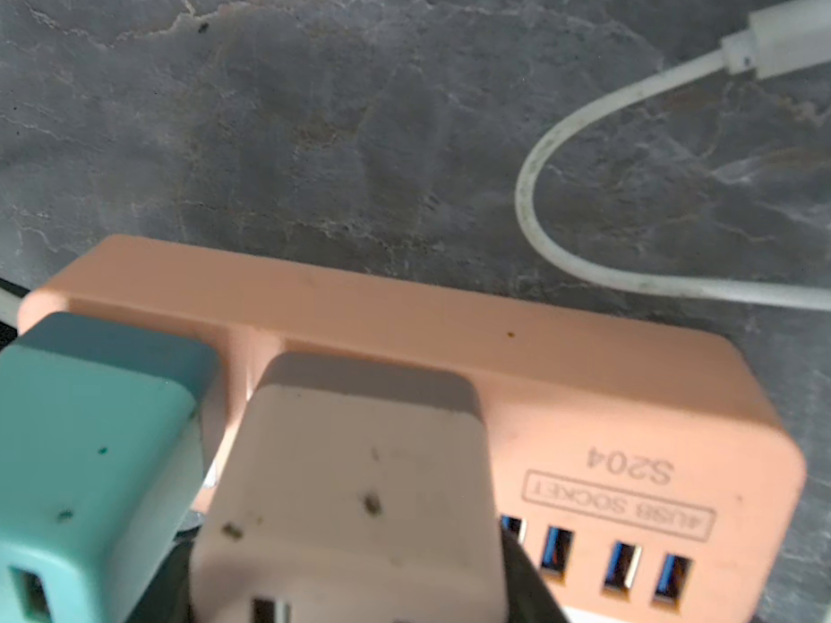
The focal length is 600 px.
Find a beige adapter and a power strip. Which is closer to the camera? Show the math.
Beige adapter: pixel (350, 596), depth: about 7.3 cm
Power strip: pixel (648, 469), depth: about 10.9 cm
Compare the depths: 7.3 < 10.9
Answer: beige adapter
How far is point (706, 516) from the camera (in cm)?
10.8
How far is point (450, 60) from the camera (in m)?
0.150
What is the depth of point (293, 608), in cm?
7.4
